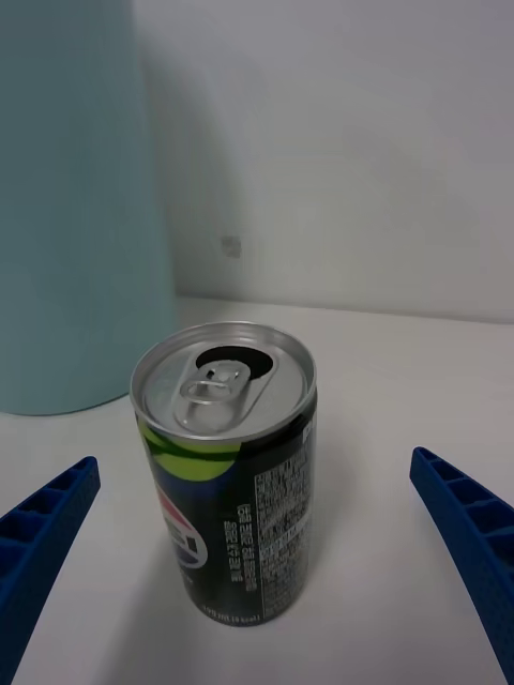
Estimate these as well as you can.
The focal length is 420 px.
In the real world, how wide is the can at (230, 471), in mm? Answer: Around 49 mm.
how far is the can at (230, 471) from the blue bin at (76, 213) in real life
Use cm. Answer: Around 15.8 cm.
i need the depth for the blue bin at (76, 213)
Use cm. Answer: Around 20.2 cm.
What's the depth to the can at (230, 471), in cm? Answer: Around 10.4 cm.
